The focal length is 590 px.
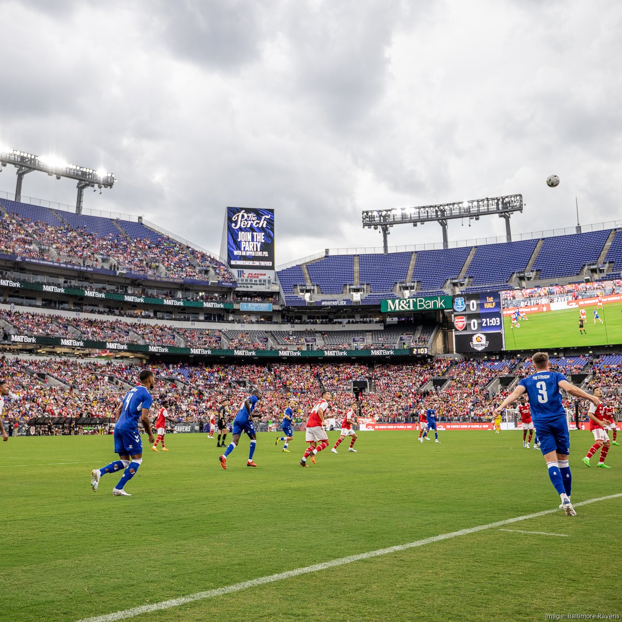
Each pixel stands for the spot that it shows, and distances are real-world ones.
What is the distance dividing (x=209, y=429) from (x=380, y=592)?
48794 millimetres

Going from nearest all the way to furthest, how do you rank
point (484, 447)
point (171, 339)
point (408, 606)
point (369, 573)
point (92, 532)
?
1. point (408, 606)
2. point (369, 573)
3. point (92, 532)
4. point (484, 447)
5. point (171, 339)

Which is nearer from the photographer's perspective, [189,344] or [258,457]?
[258,457]

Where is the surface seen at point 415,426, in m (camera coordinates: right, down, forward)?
(10.05, 11.14, 56.59)

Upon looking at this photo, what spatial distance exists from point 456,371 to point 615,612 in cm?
6682

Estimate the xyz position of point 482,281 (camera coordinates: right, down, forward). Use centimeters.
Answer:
(2169, -371, 7450)

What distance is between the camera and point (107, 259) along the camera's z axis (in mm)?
72438

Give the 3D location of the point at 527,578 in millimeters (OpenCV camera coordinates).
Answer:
(2034, 2512, 5531)

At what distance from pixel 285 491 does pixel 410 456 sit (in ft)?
36.6

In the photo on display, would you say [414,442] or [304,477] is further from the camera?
[414,442]

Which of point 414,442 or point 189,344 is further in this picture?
point 189,344

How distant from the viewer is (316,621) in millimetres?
4480

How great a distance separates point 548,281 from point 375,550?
69.3 meters

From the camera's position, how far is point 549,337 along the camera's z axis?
61.9 meters

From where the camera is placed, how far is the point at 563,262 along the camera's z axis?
234 feet

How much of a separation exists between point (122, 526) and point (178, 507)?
1.86m

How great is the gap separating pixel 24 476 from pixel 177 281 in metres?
61.5

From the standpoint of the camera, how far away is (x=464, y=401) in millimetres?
61812

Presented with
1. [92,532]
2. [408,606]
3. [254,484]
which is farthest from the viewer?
[254,484]

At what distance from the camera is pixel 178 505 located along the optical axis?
406 inches

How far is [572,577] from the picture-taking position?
18.1 feet

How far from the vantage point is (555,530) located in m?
7.68

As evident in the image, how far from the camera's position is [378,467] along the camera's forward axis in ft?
59.0
